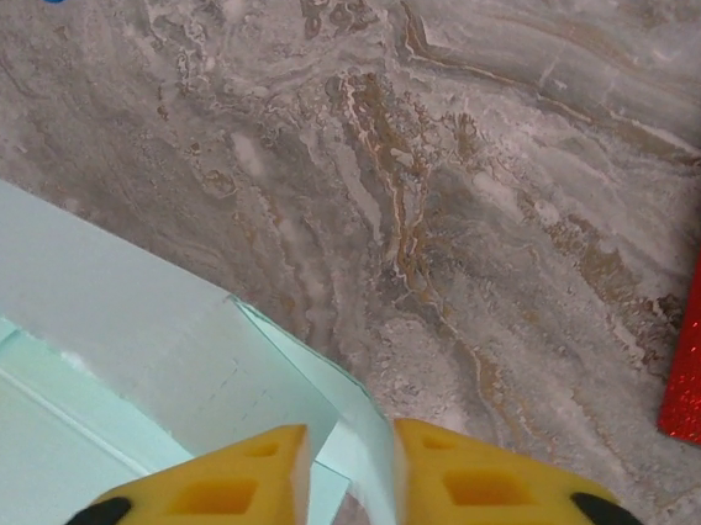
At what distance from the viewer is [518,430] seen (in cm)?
26.4

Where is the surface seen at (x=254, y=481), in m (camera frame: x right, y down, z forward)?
(-0.014, 0.032, 0.070)

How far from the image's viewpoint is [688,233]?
0.29 m

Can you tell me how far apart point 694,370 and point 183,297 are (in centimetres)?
25.0

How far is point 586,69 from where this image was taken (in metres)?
0.31

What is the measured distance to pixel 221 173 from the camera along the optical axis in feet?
0.98

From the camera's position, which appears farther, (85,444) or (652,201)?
(652,201)

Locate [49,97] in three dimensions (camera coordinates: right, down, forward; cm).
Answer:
(-19.9, -10.9, 31.4)

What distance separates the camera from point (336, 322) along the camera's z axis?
0.28 m

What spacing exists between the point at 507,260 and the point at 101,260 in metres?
0.22

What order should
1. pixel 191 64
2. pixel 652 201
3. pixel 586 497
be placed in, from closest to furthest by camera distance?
pixel 586 497 → pixel 652 201 → pixel 191 64

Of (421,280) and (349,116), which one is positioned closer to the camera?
(421,280)

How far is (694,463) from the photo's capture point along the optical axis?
0.26 metres

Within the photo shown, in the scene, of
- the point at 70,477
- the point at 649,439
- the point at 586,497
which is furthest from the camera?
the point at 649,439

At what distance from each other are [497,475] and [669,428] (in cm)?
22.7

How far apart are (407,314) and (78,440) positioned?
0.19 metres

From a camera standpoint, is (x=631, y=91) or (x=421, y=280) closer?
(x=421, y=280)

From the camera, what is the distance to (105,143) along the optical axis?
306 mm

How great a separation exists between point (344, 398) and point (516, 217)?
20.3 cm

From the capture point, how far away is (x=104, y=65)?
31.8 cm

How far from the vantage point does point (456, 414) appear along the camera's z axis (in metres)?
0.27

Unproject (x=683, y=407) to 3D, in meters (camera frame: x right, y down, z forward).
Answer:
(0.166, 0.072, 0.240)

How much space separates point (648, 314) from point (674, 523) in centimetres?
11.0
